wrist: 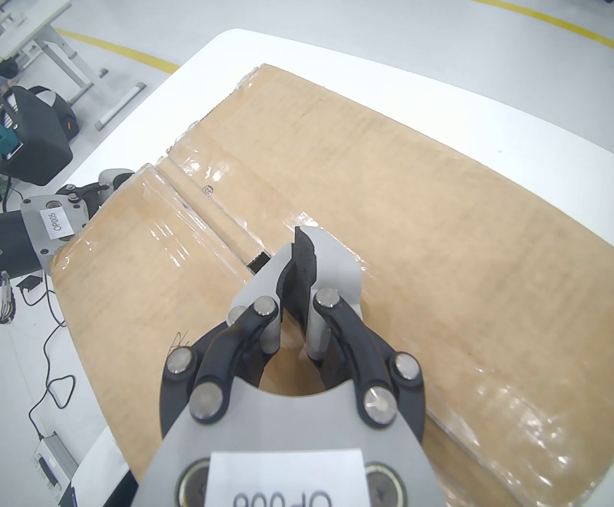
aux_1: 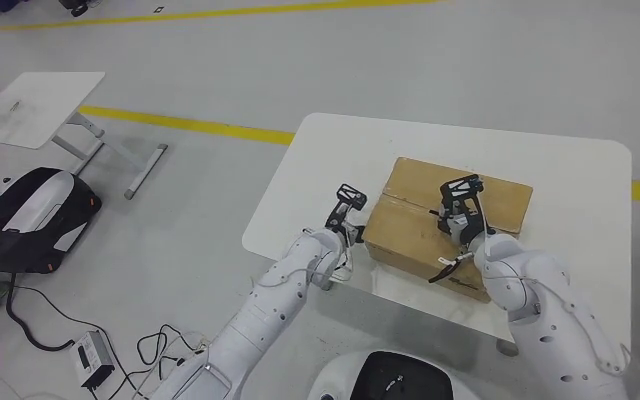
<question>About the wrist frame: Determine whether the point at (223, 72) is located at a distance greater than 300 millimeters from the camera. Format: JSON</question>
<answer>{"result": true}</answer>
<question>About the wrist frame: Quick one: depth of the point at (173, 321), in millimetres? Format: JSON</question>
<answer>{"result_mm": 144}</answer>
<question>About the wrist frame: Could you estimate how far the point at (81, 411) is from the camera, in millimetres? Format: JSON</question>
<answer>{"result_mm": 905}</answer>
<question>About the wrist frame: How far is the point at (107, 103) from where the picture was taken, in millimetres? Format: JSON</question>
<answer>{"result_mm": 1644}</answer>
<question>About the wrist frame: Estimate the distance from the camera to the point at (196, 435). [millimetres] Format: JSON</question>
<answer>{"result_mm": 52}</answer>
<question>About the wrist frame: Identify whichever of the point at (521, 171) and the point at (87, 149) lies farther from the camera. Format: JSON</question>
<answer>{"result": "point at (87, 149)"}</answer>
